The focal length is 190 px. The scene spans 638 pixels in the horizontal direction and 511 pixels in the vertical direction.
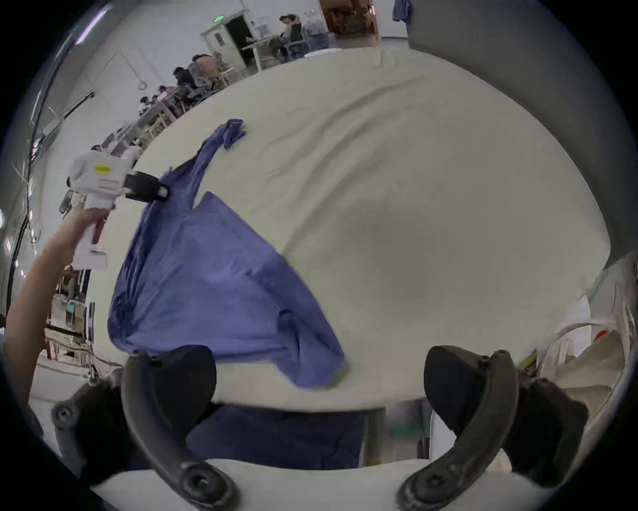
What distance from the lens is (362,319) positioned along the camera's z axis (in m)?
0.179

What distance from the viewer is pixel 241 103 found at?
514 mm

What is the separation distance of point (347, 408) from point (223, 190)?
376mm

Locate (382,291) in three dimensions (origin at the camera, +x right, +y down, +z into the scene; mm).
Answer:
(65, 36, 184)

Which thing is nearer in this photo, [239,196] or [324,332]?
[324,332]

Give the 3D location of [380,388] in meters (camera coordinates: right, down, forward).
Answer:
(0.059, 0.128, 0.148)

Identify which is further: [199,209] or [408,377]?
[199,209]

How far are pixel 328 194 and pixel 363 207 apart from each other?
0.052m

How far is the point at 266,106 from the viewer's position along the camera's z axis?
1.399 feet

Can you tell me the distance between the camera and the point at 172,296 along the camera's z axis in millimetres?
238

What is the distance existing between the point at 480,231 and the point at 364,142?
0.218 metres

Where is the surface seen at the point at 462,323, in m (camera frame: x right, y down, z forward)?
(0.147, 0.070, 0.149)

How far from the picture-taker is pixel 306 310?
0.192 metres

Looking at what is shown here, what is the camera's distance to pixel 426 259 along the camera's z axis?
183 mm

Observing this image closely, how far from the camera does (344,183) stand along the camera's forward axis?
243 millimetres

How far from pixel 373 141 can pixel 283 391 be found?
366 millimetres

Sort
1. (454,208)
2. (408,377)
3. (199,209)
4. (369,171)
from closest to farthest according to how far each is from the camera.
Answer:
(408,377)
(454,208)
(369,171)
(199,209)

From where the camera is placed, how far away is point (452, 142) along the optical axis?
0.230 m

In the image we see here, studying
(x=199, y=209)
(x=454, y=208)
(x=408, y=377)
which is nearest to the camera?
(x=408, y=377)

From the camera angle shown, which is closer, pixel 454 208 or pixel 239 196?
pixel 454 208

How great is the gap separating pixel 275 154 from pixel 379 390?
1.245 feet

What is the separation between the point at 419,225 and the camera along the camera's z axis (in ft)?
0.648

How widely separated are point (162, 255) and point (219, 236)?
153 millimetres
